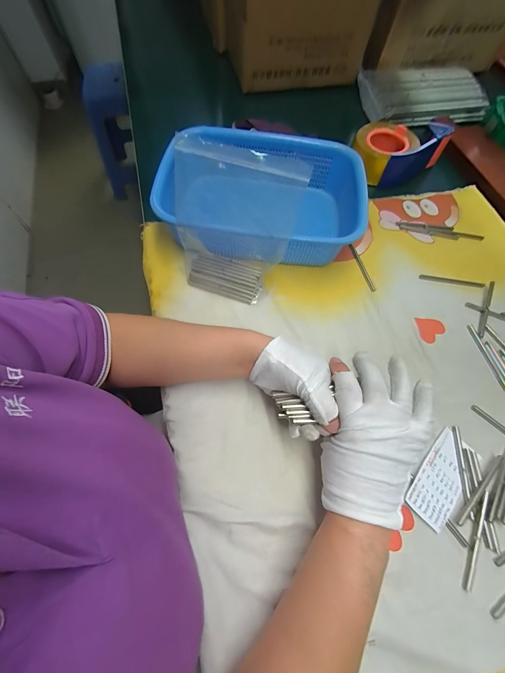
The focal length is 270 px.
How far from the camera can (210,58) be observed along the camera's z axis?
1.003m

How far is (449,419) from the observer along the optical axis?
0.325 meters

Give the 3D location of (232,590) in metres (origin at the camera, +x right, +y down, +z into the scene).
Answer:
(-0.020, 0.239, 0.248)

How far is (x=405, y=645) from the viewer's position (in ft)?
0.778

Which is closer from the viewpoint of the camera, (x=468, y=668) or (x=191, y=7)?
(x=468, y=668)

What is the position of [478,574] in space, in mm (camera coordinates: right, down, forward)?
(219, 232, 264)

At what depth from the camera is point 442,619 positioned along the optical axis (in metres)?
0.245

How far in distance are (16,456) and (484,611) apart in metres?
0.410

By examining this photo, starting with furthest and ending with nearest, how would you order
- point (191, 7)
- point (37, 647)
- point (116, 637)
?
point (191, 7) > point (116, 637) > point (37, 647)

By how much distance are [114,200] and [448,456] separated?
1977 millimetres

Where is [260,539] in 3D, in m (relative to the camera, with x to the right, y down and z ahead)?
(0.007, 0.201, 0.264)

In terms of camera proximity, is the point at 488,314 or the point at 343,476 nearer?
the point at 343,476

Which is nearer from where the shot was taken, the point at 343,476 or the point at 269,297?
the point at 343,476

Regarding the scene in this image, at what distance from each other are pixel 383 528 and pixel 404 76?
761 millimetres

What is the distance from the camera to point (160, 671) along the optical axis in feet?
0.548

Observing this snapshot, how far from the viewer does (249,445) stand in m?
0.301

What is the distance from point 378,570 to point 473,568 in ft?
0.463

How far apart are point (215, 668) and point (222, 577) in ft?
0.196

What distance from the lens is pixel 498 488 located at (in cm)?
29.1

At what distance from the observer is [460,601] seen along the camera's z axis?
9.96 inches

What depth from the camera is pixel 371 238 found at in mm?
433

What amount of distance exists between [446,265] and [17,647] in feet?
1.861

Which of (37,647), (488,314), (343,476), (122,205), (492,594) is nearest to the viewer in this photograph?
(37,647)
